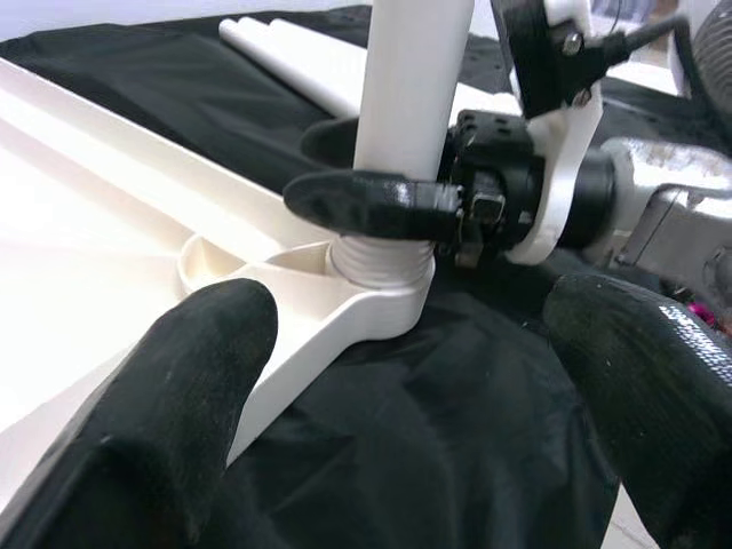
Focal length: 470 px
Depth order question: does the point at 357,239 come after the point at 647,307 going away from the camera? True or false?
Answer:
True.
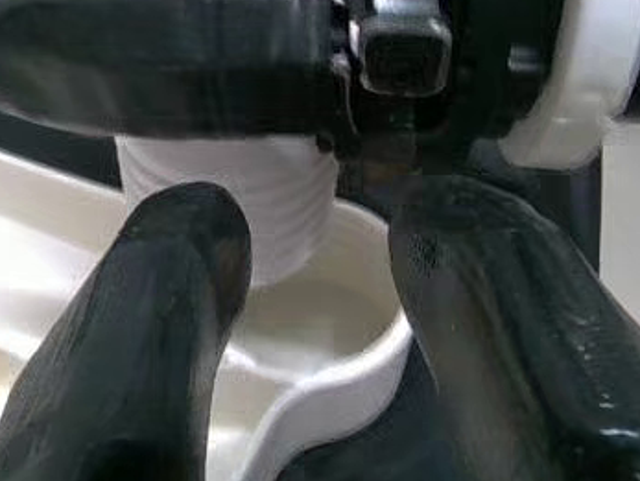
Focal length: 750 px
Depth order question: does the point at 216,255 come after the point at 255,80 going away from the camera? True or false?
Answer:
False.
